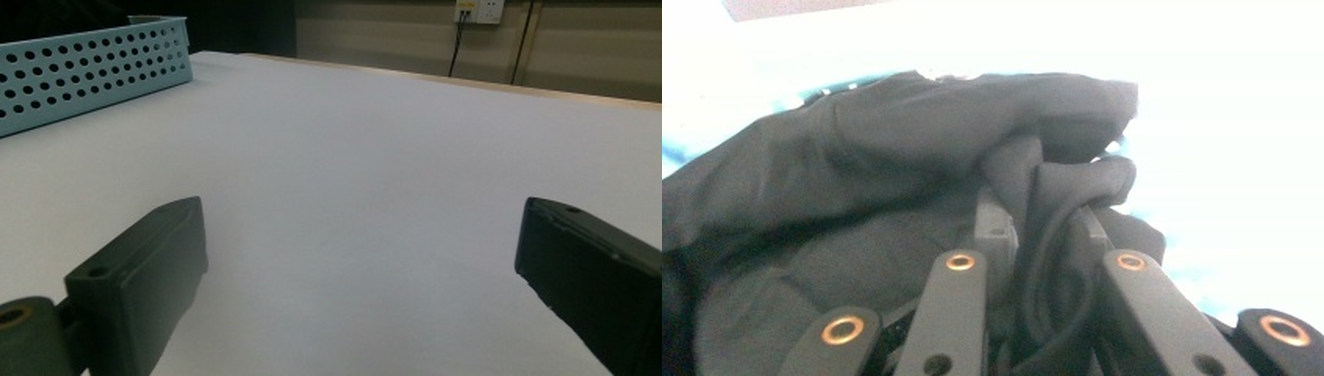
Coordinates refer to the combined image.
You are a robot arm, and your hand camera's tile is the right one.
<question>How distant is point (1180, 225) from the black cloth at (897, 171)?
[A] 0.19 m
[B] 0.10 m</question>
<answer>[A]</answer>
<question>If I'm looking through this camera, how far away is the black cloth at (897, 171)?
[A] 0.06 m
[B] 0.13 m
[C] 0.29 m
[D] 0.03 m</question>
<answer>[B]</answer>
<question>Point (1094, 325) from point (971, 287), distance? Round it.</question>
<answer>0.03 m</answer>
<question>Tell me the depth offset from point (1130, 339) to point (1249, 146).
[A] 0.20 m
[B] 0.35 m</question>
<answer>[A]</answer>
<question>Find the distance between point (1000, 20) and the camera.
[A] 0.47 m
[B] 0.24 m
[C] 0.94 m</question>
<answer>[B]</answer>
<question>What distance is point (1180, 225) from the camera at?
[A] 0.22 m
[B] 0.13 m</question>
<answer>[A]</answer>
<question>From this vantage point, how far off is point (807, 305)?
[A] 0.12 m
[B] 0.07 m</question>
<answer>[A]</answer>
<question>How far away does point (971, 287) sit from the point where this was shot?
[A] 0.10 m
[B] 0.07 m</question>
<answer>[B]</answer>
